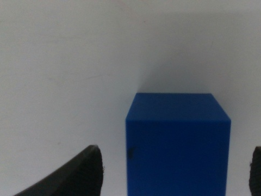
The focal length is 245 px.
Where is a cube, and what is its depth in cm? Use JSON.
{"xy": [176, 142], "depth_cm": 11.7}
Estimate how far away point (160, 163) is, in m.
0.12
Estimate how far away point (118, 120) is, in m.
0.17
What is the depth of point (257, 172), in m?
0.11
